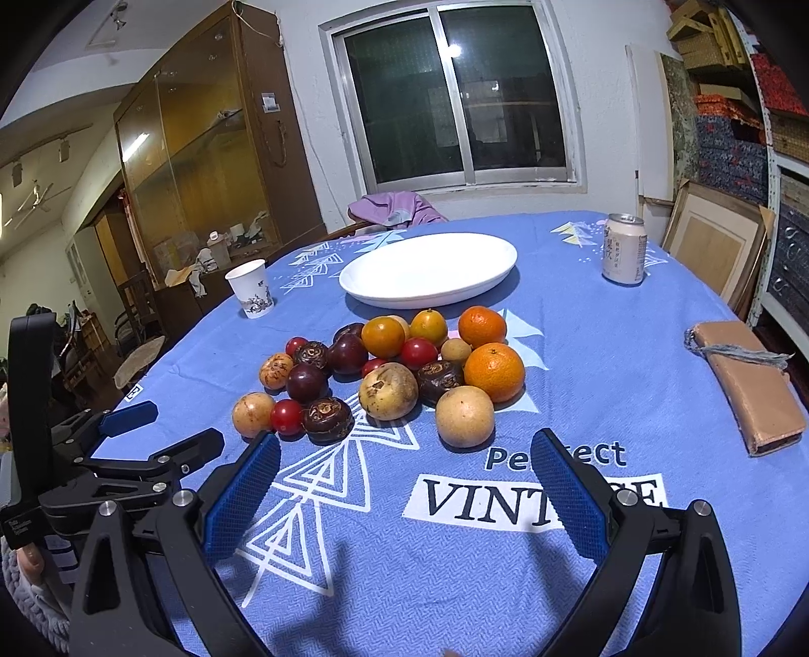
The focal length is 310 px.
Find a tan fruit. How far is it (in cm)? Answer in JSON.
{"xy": [464, 411], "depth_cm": 19.8}
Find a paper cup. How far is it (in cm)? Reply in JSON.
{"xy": [248, 279], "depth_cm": 44.1}
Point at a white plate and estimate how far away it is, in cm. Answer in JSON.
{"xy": [445, 268], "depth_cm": 47.1}
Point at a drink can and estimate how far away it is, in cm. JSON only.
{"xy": [625, 231], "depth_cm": 30.6}
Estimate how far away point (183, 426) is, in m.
0.271
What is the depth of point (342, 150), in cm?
134.8
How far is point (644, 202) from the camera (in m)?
1.080
